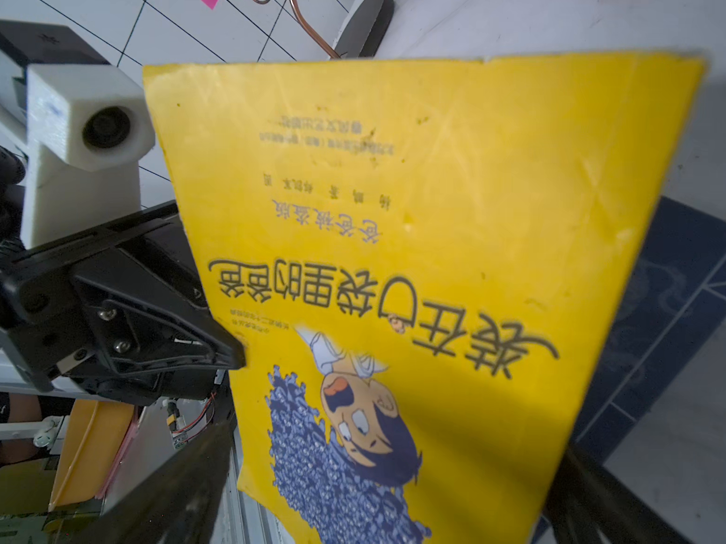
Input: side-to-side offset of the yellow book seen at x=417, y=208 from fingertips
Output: right: 0.008 m
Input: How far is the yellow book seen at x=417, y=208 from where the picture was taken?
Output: 0.076 m
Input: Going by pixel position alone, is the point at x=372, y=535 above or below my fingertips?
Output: below
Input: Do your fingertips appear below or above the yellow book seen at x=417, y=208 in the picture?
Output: below
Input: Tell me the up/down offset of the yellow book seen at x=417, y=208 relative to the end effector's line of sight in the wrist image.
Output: up: 0.065 m
